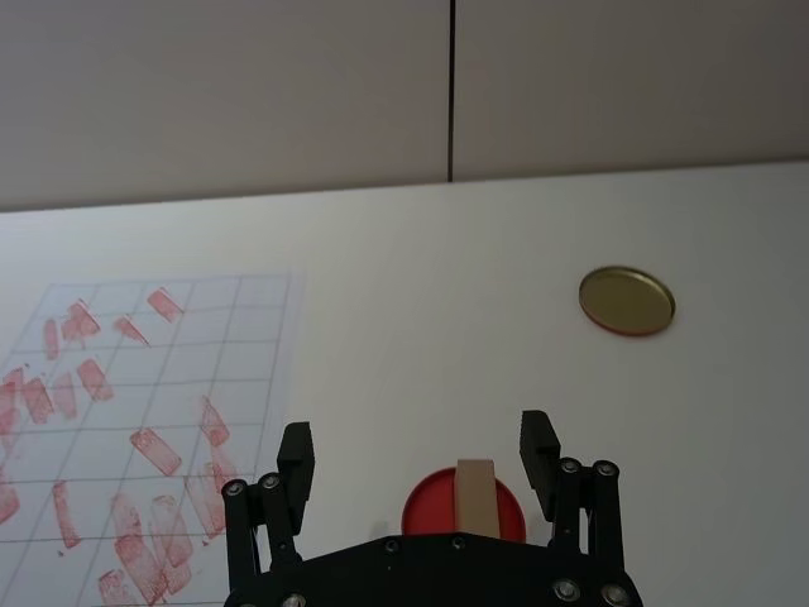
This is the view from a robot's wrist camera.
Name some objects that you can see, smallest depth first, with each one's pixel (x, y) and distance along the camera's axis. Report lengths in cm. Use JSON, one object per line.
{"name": "wooden block", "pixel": [475, 491], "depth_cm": 25.9}
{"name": "white grid paper", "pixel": [161, 348], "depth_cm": 35.4}
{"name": "round gold lid", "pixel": [626, 301], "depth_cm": 36.5}

